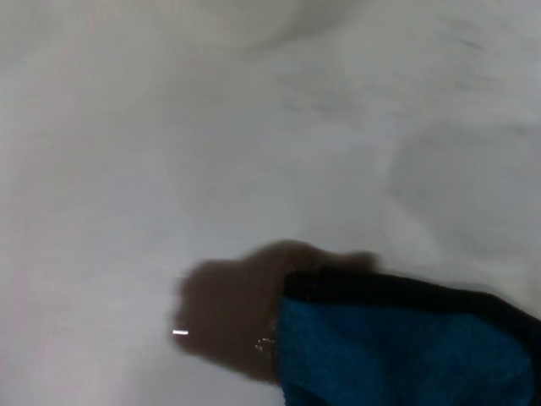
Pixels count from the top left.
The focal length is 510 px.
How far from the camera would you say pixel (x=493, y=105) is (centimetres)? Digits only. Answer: 21.6
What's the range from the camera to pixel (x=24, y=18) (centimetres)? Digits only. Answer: 22.5
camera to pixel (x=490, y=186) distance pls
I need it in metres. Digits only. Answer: 0.213
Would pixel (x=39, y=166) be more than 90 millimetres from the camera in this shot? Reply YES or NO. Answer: YES
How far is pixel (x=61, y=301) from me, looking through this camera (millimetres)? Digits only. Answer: 212
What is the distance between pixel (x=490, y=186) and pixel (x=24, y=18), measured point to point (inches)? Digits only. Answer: 8.3
